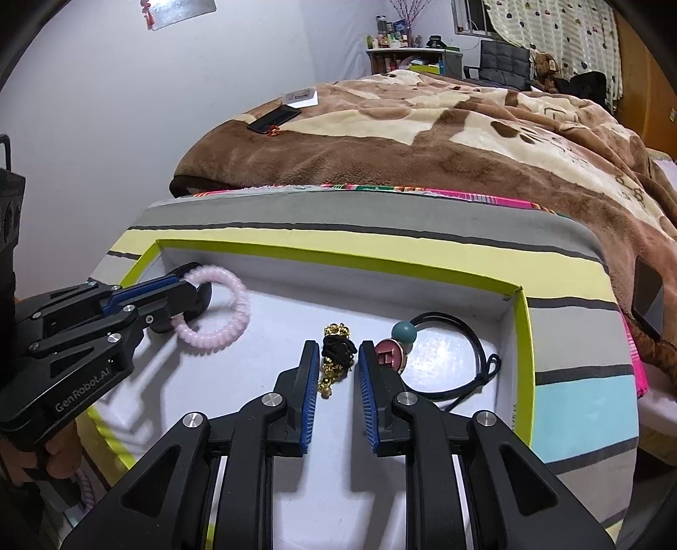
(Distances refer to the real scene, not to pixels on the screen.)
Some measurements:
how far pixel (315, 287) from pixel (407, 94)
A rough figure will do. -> 34in
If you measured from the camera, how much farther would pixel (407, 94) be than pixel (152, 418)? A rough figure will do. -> 22in
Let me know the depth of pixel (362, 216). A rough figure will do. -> 8in
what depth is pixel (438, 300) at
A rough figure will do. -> 5in
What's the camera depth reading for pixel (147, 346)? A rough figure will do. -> 6in
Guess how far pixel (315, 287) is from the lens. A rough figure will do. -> 6in
